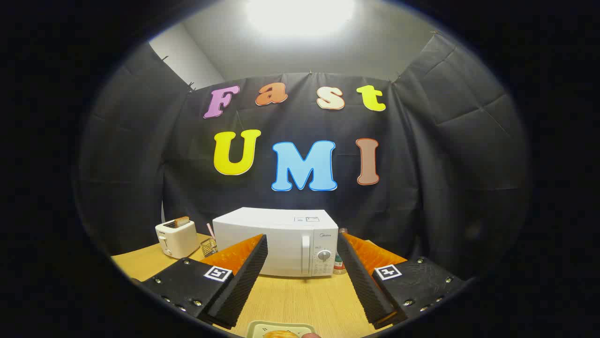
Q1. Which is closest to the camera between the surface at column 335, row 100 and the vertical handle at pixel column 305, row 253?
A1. Between the surface at column 335, row 100 and the vertical handle at pixel column 305, row 253, the one more in the foreground is the vertical handle at pixel column 305, row 253.

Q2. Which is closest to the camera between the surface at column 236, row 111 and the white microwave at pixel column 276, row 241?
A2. Out of the surface at column 236, row 111 and the white microwave at pixel column 276, row 241, closest to the camera is the white microwave at pixel column 276, row 241.

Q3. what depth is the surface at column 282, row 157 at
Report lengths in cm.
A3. The surface at column 282, row 157 sits 82.7 cm from the camera.

